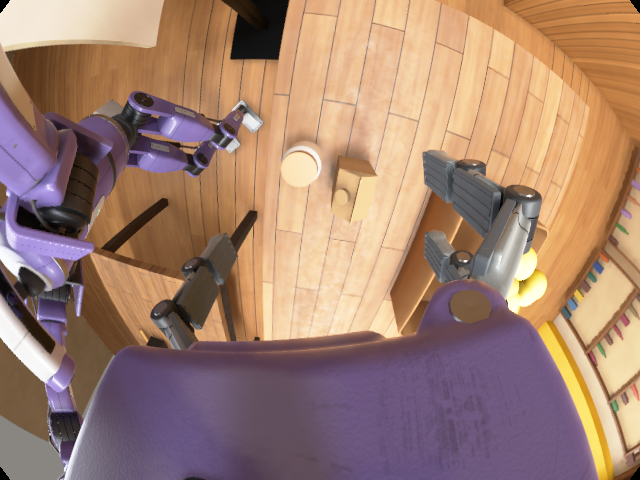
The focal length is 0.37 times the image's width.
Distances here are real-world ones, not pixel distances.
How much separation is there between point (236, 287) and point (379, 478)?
2.21 m

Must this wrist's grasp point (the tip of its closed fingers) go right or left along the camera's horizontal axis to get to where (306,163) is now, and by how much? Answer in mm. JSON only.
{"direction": "left", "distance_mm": 30}

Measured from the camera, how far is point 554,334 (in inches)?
79.65

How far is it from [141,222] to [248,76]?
3.888 feet

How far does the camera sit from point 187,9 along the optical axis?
0.82 metres

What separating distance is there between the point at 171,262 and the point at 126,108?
1.81 meters

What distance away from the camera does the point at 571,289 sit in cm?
191.1

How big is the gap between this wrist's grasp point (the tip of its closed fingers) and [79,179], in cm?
35.0

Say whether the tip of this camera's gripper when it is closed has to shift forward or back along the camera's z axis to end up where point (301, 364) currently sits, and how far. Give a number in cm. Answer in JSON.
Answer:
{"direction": "back", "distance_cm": 11.7}

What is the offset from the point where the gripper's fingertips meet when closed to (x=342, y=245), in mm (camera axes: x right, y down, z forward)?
(65, 25, 560)

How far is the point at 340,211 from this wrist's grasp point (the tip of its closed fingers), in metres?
0.34

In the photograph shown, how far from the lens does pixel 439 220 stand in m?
0.53

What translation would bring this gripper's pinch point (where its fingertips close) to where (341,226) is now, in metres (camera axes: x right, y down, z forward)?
(0.058, -0.030, 0.526)

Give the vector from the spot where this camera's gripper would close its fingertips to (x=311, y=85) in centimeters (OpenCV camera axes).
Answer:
(-2.3, -35.3, 32.5)

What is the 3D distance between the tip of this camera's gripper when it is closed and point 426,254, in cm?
7.2

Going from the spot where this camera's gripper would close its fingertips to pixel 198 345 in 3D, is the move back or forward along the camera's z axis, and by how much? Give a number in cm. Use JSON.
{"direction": "back", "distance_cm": 10.2}

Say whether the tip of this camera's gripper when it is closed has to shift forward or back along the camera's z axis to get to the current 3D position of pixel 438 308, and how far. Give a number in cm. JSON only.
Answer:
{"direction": "back", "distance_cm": 11.3}

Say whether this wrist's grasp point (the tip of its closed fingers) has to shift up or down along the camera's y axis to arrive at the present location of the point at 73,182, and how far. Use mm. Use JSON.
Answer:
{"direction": "up", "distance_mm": 70}

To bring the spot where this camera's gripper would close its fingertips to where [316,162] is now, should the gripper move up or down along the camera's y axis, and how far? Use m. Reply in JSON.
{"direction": "up", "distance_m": 0.152}

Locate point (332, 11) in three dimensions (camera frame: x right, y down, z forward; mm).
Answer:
(29, -527, 363)
